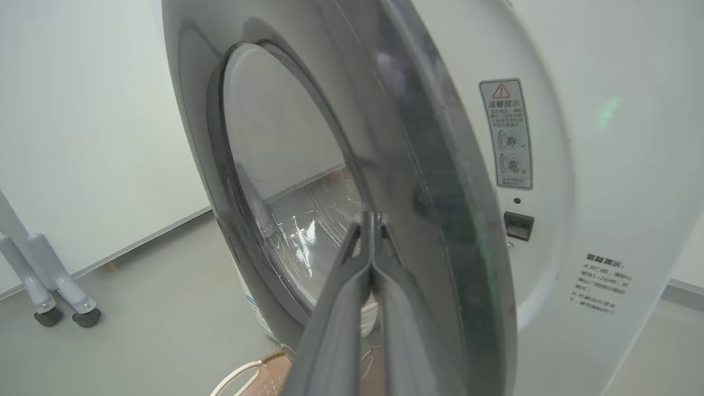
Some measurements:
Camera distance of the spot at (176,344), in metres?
The spot at (176,344) sits about 0.663 m away.
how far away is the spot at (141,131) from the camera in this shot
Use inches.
About 35.1 in.
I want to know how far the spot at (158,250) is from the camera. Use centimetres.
That's 105.6 cm.
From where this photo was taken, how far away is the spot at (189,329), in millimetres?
The depth is 700 mm.
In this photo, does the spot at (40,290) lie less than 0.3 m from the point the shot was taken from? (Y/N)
N.
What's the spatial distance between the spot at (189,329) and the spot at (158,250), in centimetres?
The distance is about 48.9 cm.
